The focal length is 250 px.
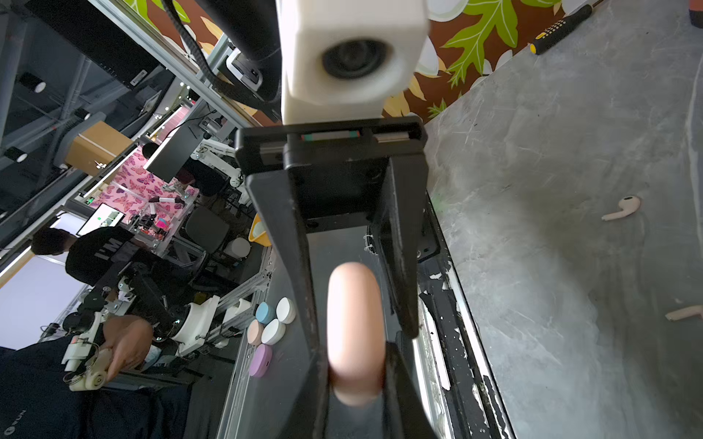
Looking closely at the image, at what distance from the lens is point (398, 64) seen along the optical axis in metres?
0.067

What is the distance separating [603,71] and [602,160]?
160 mm

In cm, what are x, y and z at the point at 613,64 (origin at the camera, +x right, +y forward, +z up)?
(38.6, 36.0, 21.1)

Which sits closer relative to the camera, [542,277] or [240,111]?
[542,277]

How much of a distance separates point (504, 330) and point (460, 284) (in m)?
0.077

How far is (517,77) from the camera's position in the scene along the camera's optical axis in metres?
0.476

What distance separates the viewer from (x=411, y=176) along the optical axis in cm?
12.4

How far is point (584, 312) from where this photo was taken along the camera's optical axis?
0.250 m

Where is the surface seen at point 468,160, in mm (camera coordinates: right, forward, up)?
(220, 456, 100)

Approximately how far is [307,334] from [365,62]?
0.098 metres

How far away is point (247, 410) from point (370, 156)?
608 mm

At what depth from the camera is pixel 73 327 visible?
0.512 metres

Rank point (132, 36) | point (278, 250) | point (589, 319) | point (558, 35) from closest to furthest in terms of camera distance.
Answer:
point (278, 250) < point (589, 319) < point (558, 35) < point (132, 36)

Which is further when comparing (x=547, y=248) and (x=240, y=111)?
(x=240, y=111)

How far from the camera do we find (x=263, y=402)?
49.8cm

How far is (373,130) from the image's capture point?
136mm

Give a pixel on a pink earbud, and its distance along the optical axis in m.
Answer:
[624,208], 0.265 m

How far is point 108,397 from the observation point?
2.274 feet
